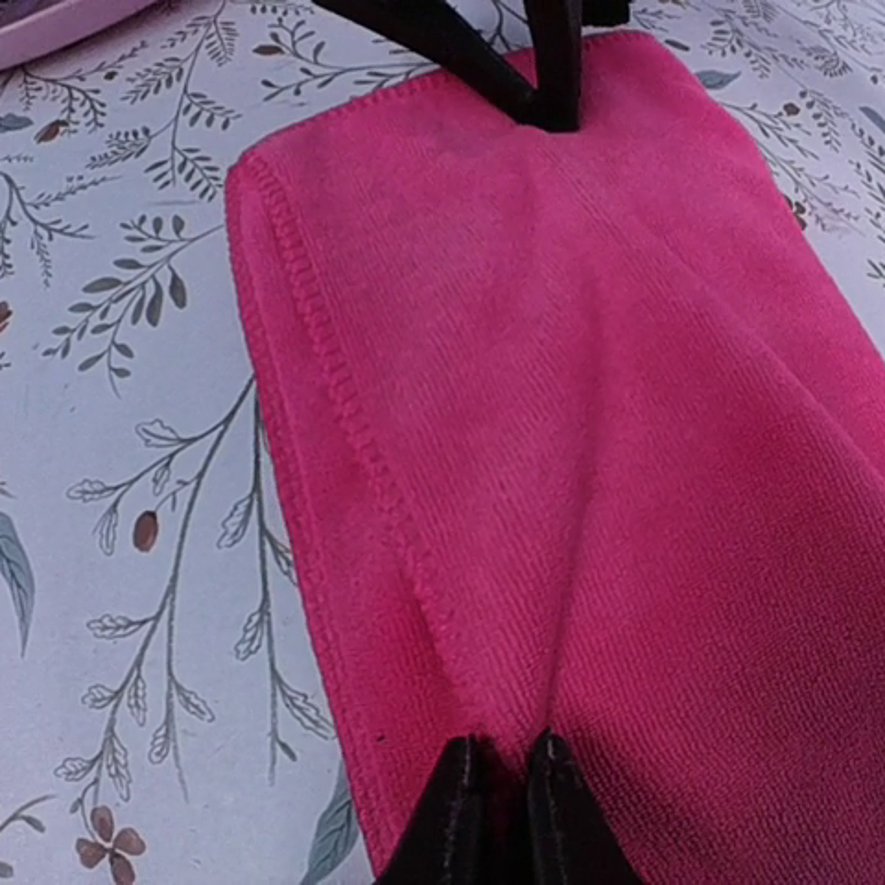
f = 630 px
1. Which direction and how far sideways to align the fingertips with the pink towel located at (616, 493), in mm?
22 millimetres to the right, more or less.
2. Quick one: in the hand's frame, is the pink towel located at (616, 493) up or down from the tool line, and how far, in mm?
The gripper should go 28 millimetres up.
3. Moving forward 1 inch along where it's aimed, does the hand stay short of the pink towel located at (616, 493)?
yes
